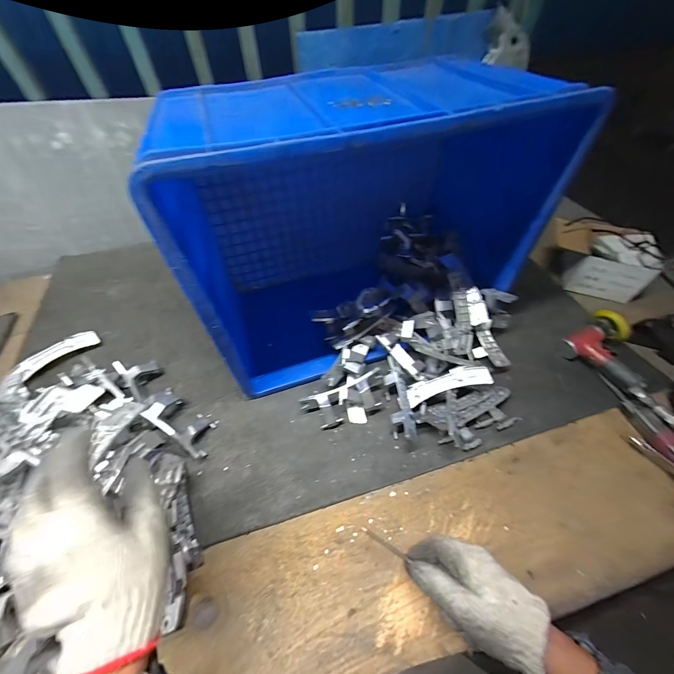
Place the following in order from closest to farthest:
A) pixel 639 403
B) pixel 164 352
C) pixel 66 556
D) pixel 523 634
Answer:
pixel 66 556 < pixel 523 634 < pixel 639 403 < pixel 164 352

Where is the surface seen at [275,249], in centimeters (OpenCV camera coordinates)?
(-13.9, -19.9, 68.0)

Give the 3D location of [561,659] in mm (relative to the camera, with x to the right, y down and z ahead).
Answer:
(205, 294, 273)

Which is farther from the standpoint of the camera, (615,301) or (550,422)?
(615,301)

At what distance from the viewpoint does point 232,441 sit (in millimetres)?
519

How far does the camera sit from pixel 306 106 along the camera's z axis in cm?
37.7

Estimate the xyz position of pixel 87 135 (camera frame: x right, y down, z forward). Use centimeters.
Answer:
(-56.4, -45.5, 67.6)

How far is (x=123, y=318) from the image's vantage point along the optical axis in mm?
671

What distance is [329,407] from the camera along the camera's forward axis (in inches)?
20.09

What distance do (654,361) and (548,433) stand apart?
285 mm

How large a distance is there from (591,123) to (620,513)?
51.9cm

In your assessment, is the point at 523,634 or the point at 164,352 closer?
the point at 523,634

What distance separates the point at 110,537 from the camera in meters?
0.232

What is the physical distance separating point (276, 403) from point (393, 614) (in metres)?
0.337

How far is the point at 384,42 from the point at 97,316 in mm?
931

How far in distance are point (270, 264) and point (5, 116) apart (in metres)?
0.605

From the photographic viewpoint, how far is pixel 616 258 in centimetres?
66.6

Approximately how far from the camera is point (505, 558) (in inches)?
15.74

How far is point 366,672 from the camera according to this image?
340 mm

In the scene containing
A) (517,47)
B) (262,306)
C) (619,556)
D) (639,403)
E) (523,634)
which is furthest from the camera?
(517,47)

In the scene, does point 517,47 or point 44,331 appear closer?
point 44,331

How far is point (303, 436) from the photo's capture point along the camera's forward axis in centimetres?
51.5

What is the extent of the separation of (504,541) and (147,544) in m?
0.435
